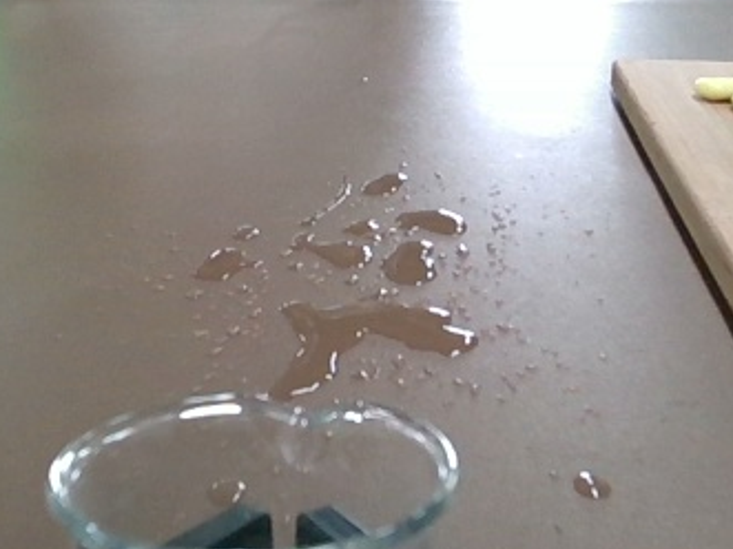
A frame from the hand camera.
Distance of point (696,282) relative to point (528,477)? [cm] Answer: around 12.8 cm
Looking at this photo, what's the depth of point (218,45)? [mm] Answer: around 660 mm
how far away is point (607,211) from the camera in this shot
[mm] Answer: around 370 mm
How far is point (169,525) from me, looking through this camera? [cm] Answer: around 18.2 cm
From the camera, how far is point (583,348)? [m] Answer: around 0.276 m
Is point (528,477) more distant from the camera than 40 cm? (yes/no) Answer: no
